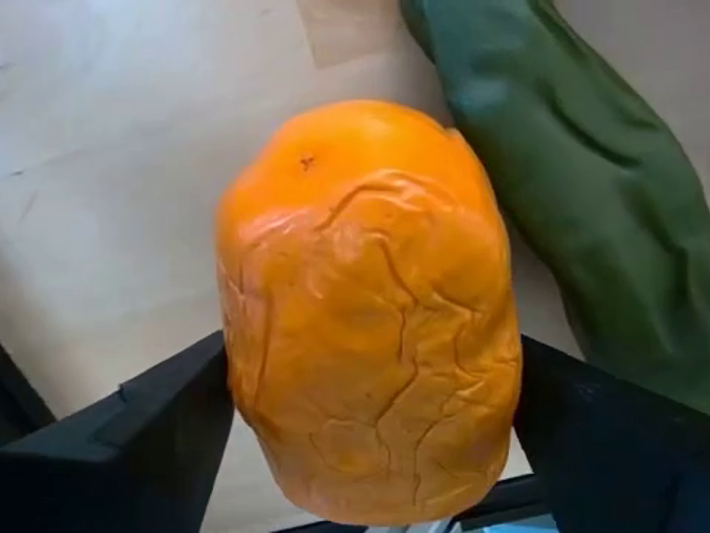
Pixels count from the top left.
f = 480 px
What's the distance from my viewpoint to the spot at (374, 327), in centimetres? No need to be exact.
7 centimetres.

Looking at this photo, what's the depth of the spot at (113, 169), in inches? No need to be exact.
4 inches.

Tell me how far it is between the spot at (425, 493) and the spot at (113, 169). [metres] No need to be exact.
0.10 metres.

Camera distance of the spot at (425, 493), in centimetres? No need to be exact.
9 centimetres.

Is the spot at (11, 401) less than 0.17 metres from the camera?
Yes.

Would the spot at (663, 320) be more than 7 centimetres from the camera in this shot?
Yes.

